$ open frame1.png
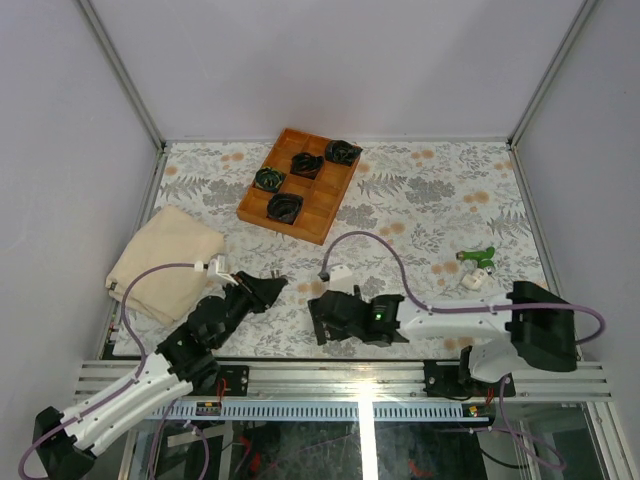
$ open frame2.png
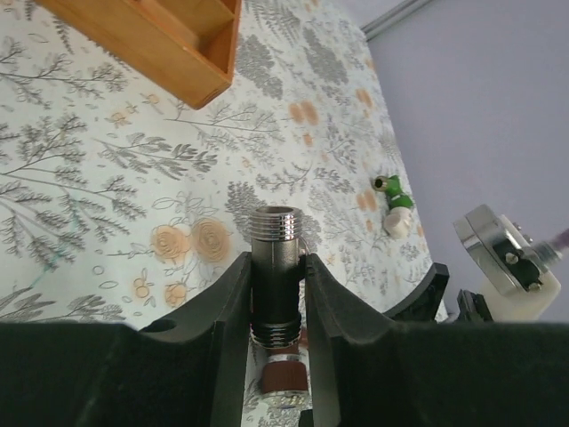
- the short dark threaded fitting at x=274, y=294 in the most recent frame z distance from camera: 4.9 in
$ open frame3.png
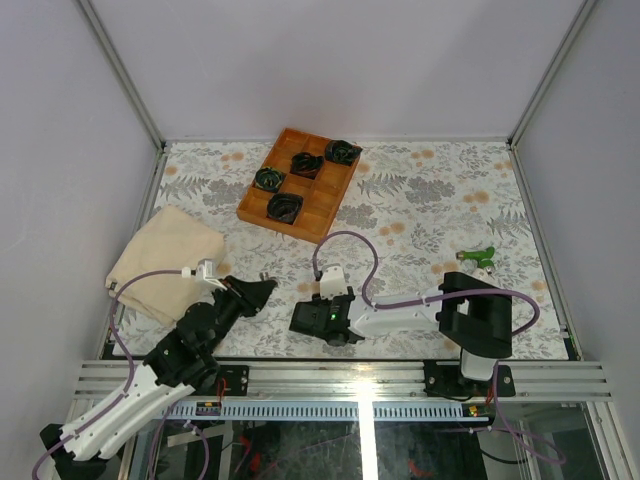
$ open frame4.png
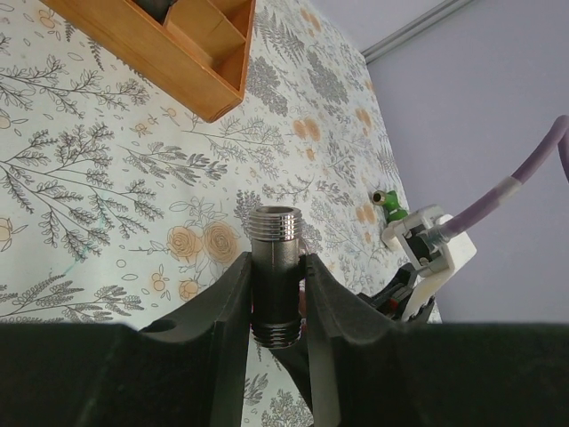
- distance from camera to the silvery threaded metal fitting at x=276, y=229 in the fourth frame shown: 4.8 in
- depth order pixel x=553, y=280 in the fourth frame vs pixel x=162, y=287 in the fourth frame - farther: pixel x=553, y=280 in the fourth frame
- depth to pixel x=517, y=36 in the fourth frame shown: 29.5 in
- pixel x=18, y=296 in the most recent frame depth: 7.3 in
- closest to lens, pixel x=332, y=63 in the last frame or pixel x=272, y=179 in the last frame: pixel x=272, y=179 in the last frame
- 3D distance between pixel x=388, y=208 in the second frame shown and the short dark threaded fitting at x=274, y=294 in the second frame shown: 21.6 in
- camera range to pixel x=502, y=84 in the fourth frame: 30.0 in
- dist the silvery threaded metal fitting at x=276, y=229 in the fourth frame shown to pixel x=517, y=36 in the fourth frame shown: 35.6 in
